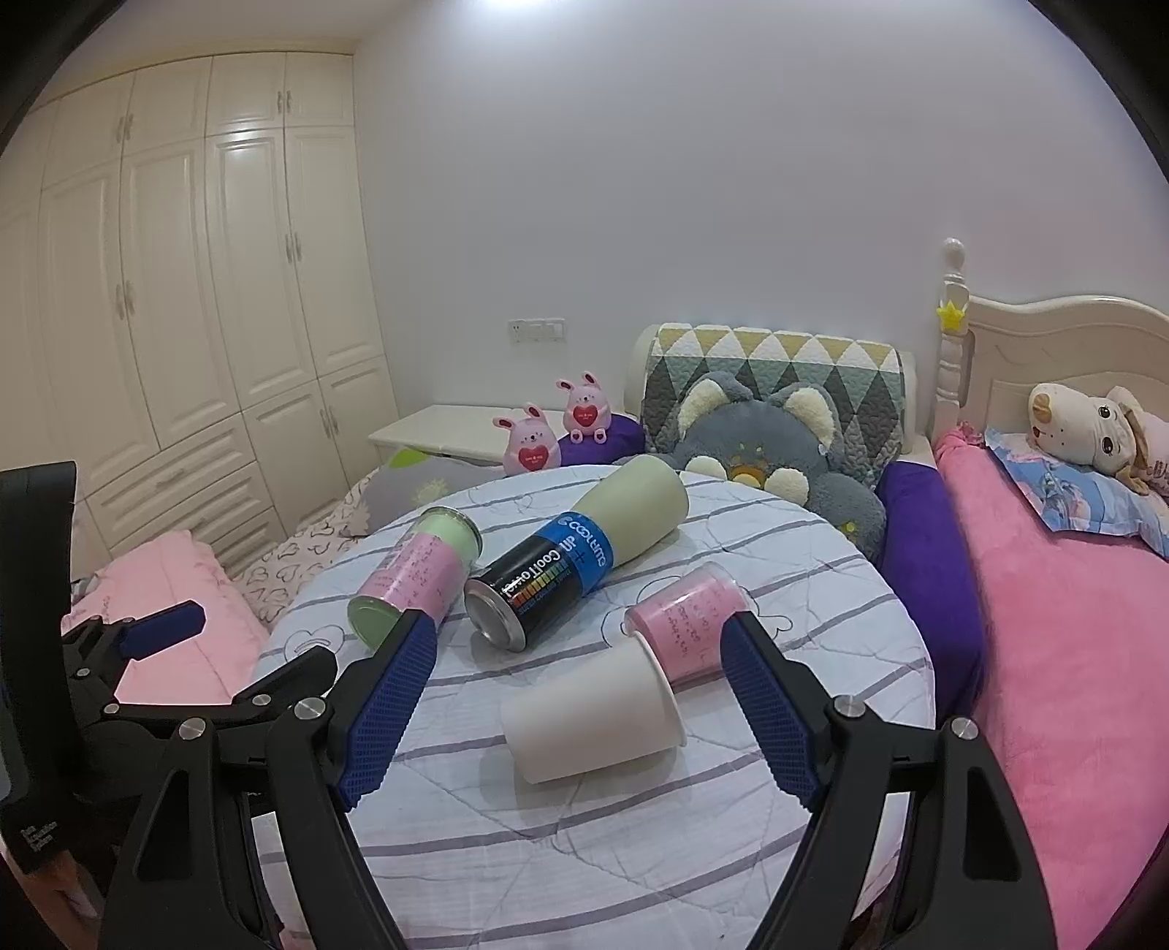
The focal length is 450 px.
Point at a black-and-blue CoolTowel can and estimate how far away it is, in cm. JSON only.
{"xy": [533, 585], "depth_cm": 31.3}
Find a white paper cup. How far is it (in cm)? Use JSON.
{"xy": [611, 710], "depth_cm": 20.7}
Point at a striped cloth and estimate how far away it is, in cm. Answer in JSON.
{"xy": [671, 849], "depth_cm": 17.5}
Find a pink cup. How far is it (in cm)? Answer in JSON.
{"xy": [679, 621], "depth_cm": 26.3}
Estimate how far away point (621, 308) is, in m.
1.297
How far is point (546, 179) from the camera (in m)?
1.193
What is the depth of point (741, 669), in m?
0.101
